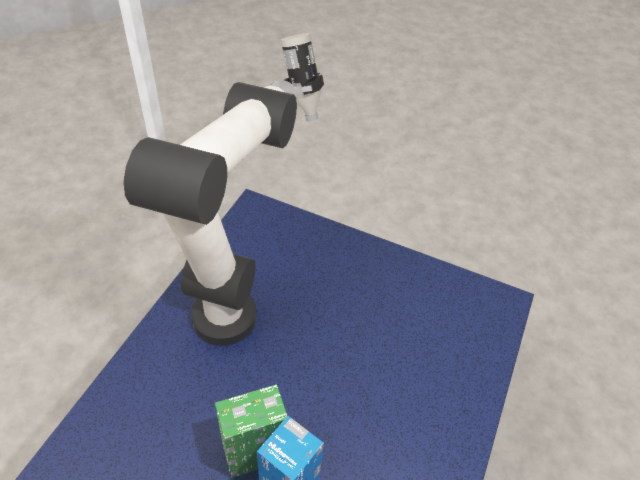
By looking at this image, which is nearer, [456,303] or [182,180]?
[182,180]

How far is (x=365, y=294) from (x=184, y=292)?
39.6 centimetres

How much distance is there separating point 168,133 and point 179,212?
1845 mm

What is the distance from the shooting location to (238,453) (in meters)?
0.966

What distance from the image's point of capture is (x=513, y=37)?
3198mm

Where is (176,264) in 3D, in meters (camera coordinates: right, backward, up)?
(-0.500, -2.093, -0.085)

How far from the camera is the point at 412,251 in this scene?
54.71 inches

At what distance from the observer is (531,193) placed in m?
2.412

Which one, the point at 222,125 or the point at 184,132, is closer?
the point at 222,125

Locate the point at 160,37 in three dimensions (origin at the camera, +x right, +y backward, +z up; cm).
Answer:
(-80.6, -303.9, 102.3)

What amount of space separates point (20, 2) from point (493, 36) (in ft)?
7.812

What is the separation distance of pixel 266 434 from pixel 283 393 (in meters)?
0.194

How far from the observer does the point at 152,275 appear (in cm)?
205.7

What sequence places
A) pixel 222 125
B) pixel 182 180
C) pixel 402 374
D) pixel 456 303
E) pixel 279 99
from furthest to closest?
1. pixel 456 303
2. pixel 402 374
3. pixel 279 99
4. pixel 222 125
5. pixel 182 180

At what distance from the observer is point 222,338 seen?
117.9 cm

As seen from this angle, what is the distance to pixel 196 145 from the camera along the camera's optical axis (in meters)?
0.863

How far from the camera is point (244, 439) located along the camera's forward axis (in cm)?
93.4

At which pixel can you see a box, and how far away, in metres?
(248, 426), 0.921 metres
